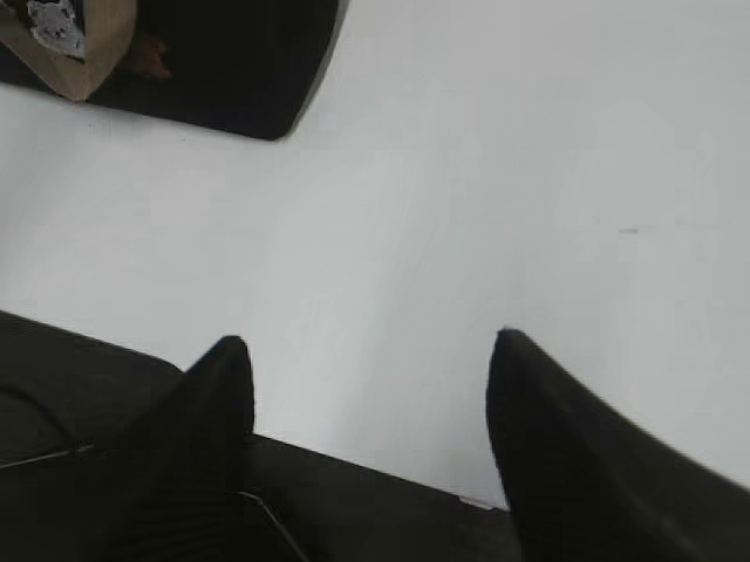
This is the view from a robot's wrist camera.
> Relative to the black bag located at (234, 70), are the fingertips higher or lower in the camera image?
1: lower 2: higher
1
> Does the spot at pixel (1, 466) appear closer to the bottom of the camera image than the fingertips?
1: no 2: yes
2
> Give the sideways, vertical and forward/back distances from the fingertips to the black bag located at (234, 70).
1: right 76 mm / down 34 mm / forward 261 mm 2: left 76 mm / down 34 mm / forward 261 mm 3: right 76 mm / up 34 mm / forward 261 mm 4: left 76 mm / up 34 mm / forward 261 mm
4
